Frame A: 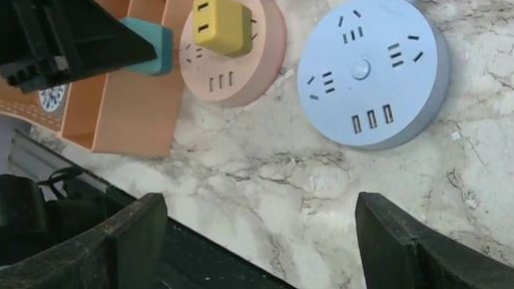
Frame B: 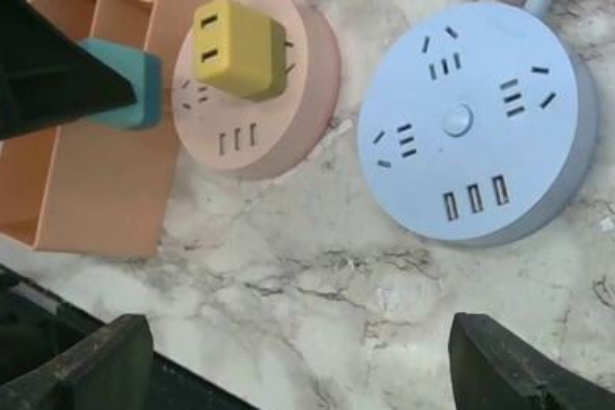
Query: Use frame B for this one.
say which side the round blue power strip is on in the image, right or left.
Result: right
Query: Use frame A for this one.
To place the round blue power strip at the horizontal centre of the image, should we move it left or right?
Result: left
